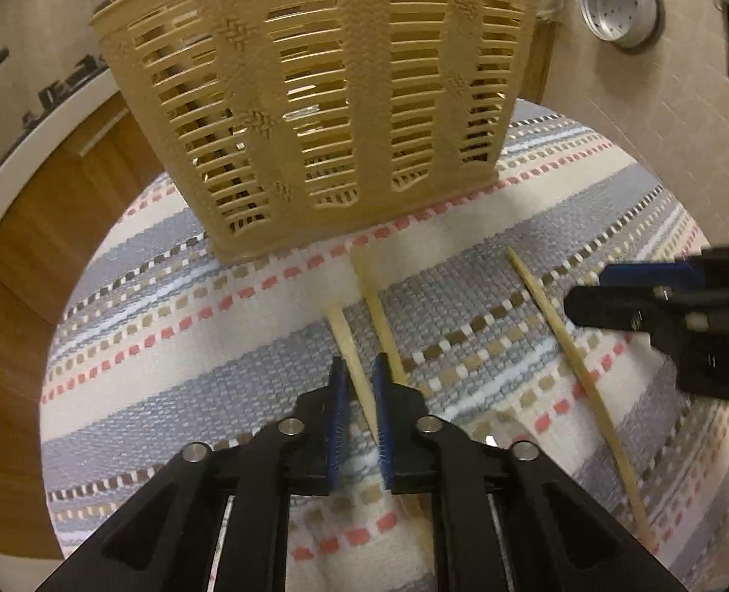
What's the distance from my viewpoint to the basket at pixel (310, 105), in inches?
4.1

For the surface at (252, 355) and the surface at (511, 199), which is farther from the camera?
surface at (511, 199)

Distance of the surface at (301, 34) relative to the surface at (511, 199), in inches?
6.2

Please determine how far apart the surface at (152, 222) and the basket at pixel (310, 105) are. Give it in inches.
6.4

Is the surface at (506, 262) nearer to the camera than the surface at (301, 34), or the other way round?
surface at (301, 34)

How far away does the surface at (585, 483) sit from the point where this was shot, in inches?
3.9

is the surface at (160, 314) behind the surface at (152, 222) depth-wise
no

